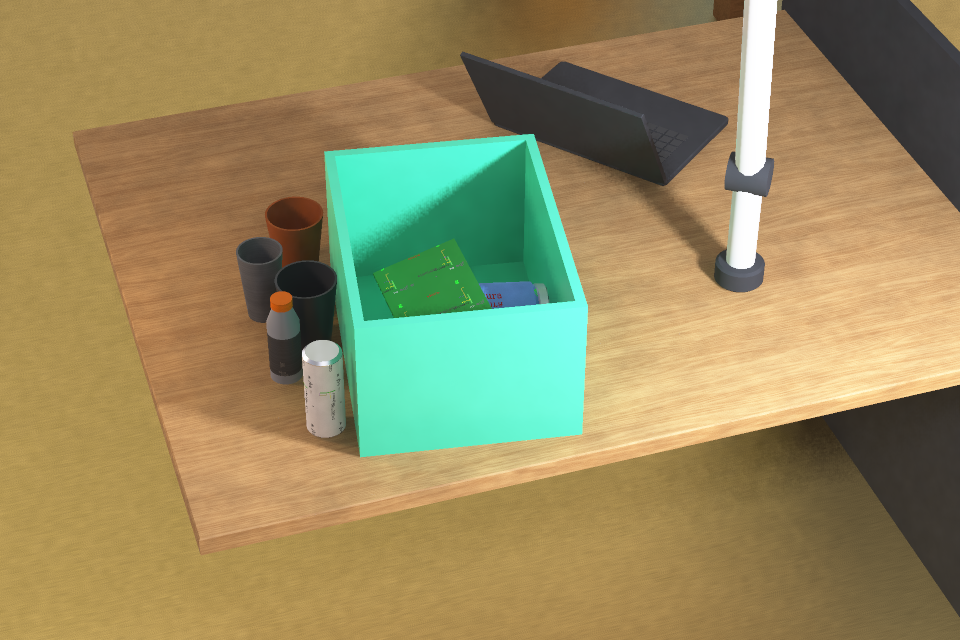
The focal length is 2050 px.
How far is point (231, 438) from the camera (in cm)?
275.2
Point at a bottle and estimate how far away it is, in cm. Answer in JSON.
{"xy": [284, 340], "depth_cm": 278.9}
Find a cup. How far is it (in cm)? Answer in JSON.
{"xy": [259, 274], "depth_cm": 287.8}
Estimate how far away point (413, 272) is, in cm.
277.9
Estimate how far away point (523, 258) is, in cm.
304.9
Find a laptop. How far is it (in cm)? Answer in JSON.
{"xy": [596, 118], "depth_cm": 311.3}
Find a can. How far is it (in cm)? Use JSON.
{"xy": [324, 388], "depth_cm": 269.2}
